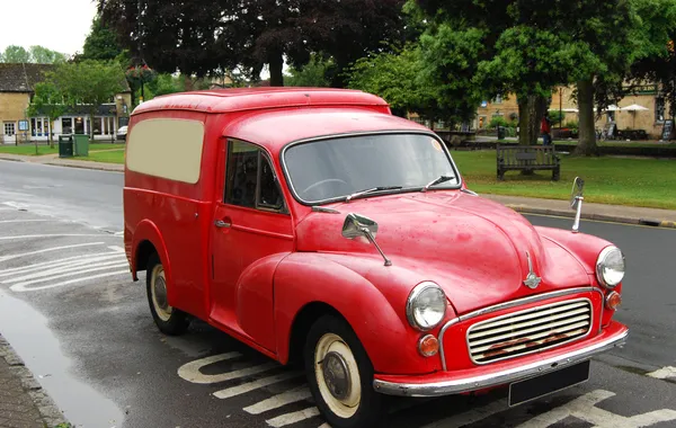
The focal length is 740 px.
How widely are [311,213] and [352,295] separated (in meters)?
1.08

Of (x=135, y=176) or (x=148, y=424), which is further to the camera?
(x=135, y=176)

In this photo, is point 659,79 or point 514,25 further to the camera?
point 659,79

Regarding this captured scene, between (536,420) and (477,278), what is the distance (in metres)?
1.10

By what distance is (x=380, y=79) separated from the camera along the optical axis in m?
37.8

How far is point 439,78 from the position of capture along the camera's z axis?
22.9 metres

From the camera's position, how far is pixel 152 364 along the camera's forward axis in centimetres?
628

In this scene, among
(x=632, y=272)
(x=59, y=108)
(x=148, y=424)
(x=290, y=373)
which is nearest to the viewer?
(x=148, y=424)

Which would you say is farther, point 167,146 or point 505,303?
point 167,146

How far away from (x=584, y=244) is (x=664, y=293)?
3.60 m

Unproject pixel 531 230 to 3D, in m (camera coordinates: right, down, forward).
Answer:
(1.30, 0.11, 5.01)

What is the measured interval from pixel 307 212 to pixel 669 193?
1654 centimetres

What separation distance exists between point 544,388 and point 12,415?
3453 mm

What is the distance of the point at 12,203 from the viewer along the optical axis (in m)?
19.1

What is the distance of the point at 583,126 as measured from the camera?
122 feet

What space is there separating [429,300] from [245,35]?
126 ft

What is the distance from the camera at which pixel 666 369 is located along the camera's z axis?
5770 millimetres

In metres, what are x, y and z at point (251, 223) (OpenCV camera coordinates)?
(-0.65, 0.07, 5.61)

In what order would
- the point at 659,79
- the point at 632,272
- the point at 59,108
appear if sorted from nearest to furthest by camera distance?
the point at 632,272, the point at 659,79, the point at 59,108

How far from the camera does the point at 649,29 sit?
29922 millimetres

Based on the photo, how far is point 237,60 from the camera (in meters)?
41.6

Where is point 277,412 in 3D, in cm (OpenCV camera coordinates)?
(-41, 136, 508)

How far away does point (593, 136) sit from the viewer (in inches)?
1464
